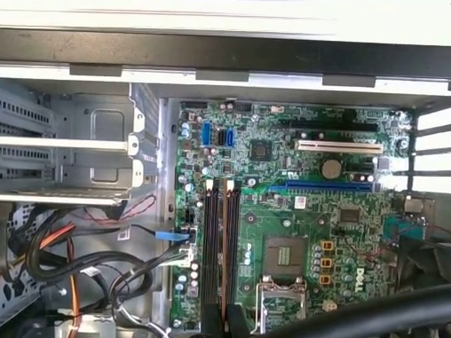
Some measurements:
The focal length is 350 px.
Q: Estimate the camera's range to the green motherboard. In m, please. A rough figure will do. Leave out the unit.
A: 0.37
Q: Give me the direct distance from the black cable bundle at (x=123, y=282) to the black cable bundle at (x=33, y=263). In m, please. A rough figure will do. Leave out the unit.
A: 0.09
